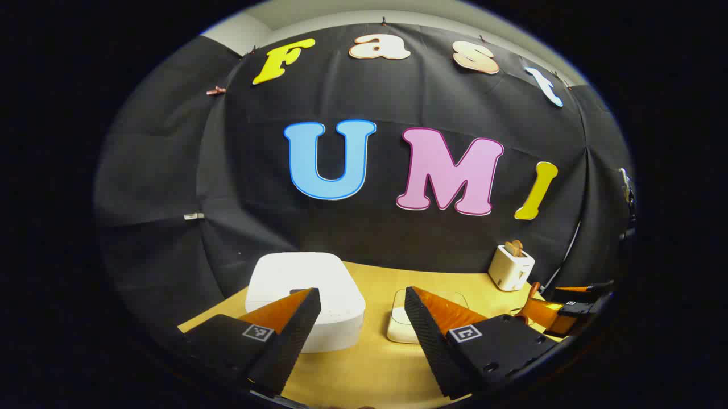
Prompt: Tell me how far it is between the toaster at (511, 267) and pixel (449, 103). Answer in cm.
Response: Straight line: 70.7 cm.

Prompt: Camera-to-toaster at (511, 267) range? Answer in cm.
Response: The toaster at (511, 267) sits about 50.1 cm away.

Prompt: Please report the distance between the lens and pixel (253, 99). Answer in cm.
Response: 52.6 cm.

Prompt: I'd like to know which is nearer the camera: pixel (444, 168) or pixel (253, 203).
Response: It looks like pixel (444, 168) is nearer.

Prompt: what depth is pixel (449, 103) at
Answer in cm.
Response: Maybe 44.1 cm.

